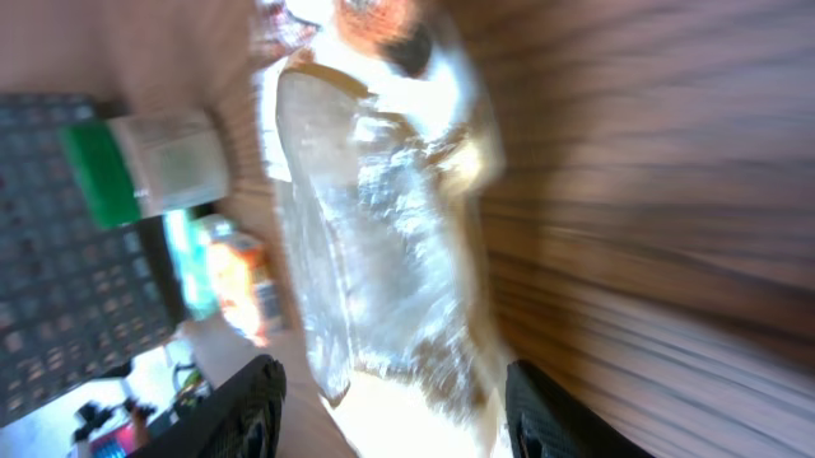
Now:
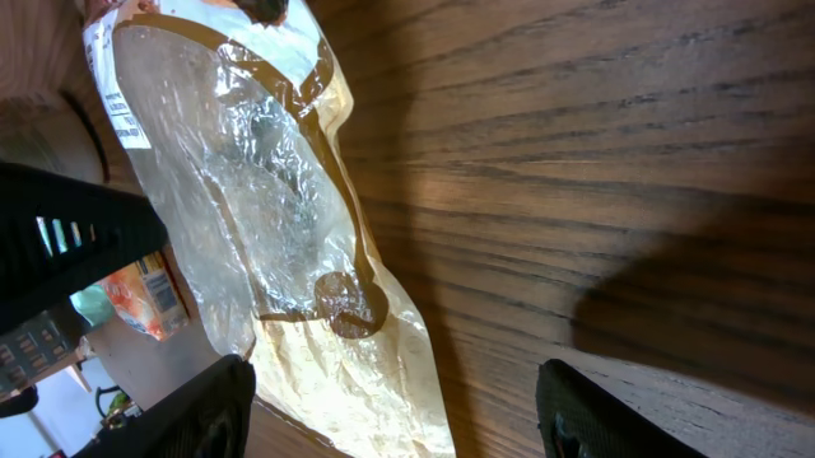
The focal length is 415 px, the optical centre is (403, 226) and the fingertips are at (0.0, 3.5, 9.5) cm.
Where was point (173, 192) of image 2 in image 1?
[302, 226]
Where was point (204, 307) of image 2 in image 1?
[312, 335]
